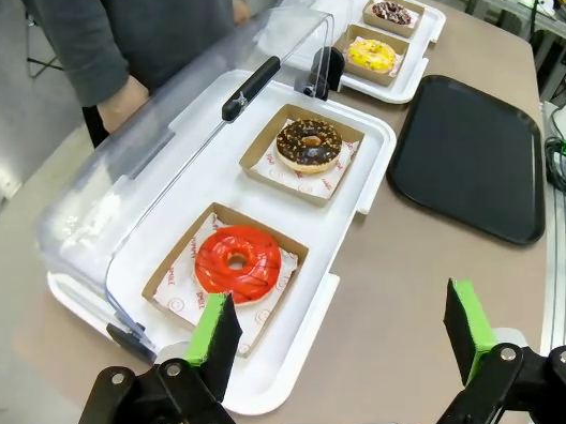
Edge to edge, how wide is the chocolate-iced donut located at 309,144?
9.0cm

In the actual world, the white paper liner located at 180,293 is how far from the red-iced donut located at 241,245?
8.9cm

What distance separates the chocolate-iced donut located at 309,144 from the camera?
54.1cm

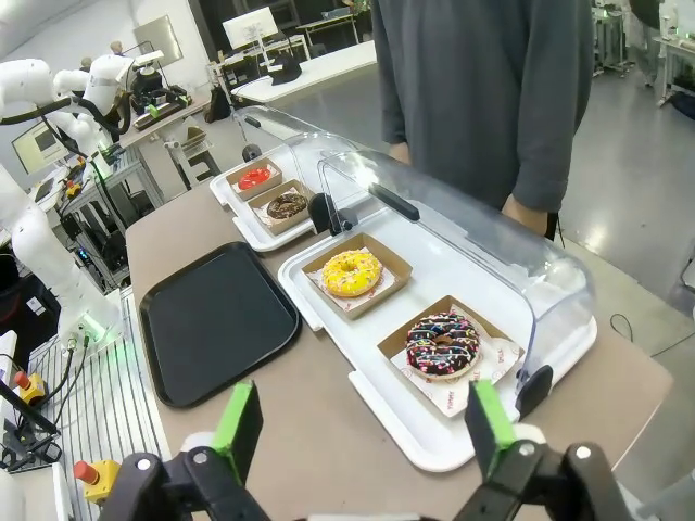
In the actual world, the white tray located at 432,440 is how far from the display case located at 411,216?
24.8cm

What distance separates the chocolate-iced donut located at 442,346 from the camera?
45.5cm

